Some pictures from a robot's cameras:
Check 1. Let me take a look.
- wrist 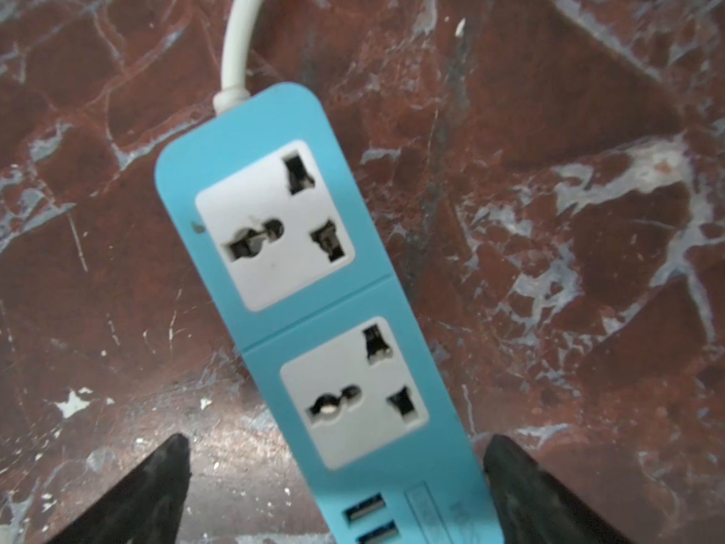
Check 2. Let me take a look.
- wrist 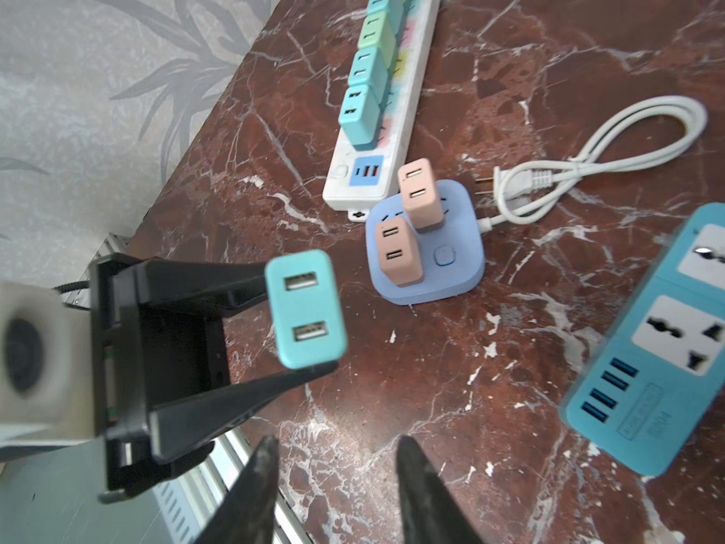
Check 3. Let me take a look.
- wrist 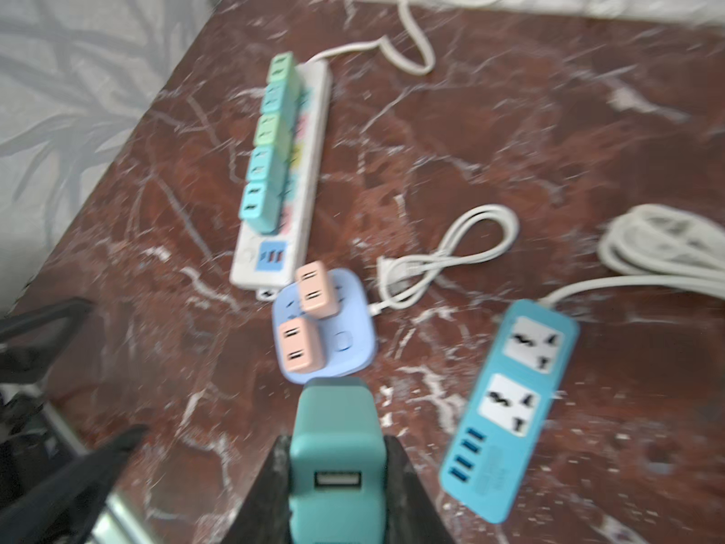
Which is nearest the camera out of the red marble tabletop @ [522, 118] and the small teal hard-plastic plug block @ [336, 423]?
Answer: the small teal hard-plastic plug block
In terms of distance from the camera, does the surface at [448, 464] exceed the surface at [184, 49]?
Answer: no
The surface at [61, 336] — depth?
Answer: 173 mm
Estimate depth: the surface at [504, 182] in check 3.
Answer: 345 mm
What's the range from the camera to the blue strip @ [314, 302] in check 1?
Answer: 85 mm
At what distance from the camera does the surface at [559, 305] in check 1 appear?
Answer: 126 mm
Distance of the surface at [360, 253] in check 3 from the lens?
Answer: 353 mm
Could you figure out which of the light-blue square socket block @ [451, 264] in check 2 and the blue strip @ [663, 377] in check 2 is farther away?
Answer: the light-blue square socket block
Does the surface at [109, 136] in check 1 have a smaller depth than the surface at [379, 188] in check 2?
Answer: yes
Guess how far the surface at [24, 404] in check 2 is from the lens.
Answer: 70 mm
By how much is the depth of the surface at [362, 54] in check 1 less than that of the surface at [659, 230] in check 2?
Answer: 137 mm
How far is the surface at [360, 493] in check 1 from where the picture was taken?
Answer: 92 mm
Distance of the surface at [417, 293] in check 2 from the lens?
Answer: 269 mm
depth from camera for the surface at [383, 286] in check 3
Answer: 303 mm
